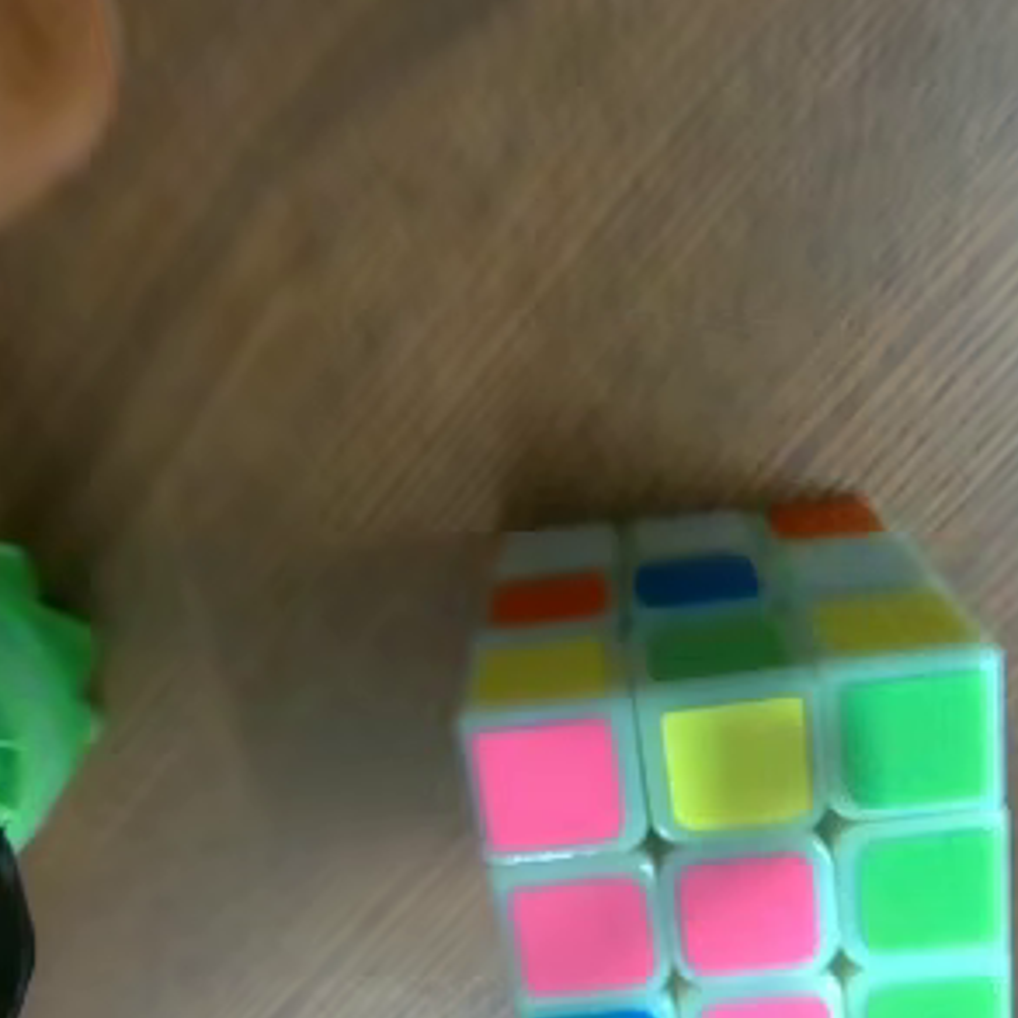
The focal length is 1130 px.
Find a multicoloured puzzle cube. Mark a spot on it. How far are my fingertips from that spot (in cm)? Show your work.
Where the fingertips would meet: pixel (522, 900), depth ≈ 9.5 cm
Multicoloured puzzle cube: pixel (731, 720), depth ≈ 11.7 cm
Forward = object depth - fingertip depth = 11.7 - 9.5 = 2.2 cm
Right of the fingertips ≈ 2.2 cm
Down from the fingertips ≈ -1.0 cm
Total distance = sqrt(forward^2 + right^2 + down^2) = sqrt(2.2^2 + 2.2^2 + (-1.0)^2) = 3.3 cm
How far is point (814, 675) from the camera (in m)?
0.116
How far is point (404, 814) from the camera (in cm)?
18.7
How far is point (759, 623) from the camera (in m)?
0.128
